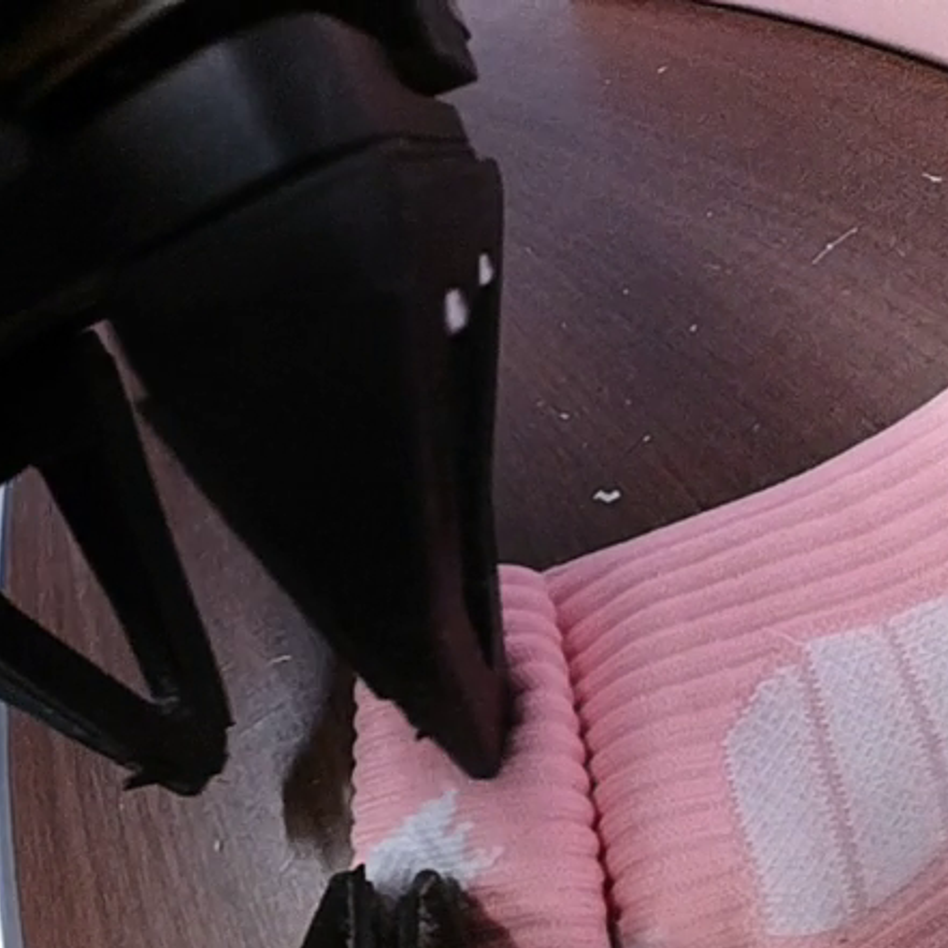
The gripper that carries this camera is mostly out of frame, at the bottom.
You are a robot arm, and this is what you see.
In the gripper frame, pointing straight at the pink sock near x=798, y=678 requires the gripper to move up.
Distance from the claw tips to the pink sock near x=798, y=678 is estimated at 6 cm.
